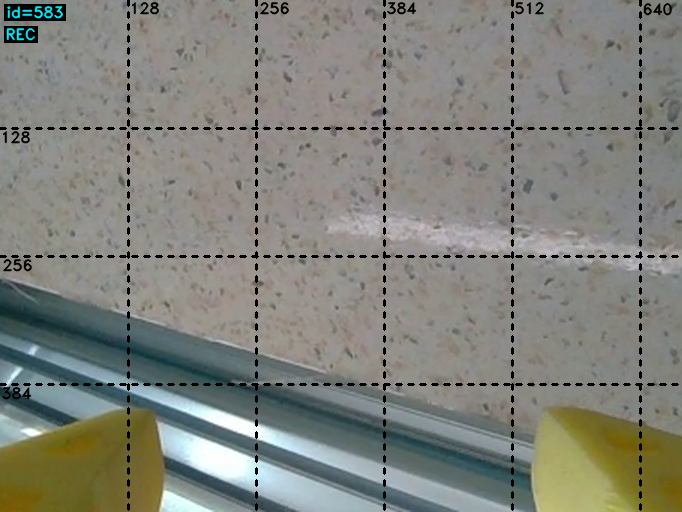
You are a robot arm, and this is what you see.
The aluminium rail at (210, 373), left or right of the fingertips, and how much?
5.5 centimeters to the left

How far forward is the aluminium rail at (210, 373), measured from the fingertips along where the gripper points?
roughly 16.1 centimeters

